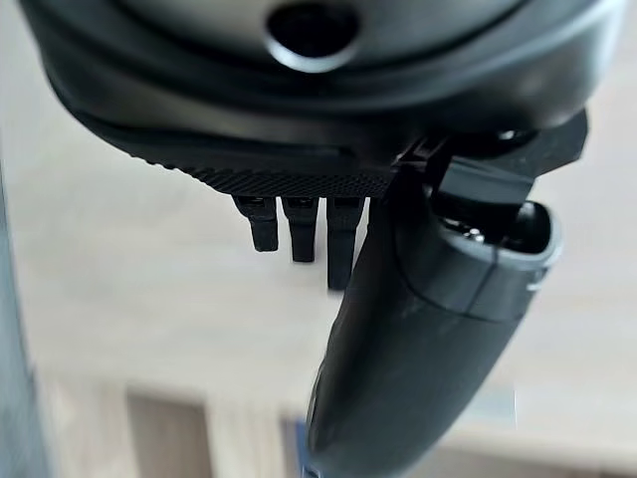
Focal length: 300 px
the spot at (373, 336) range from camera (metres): 0.06
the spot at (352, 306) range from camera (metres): 0.06
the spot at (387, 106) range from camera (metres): 0.05
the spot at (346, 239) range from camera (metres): 0.15
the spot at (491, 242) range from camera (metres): 0.06
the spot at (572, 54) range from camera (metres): 0.04
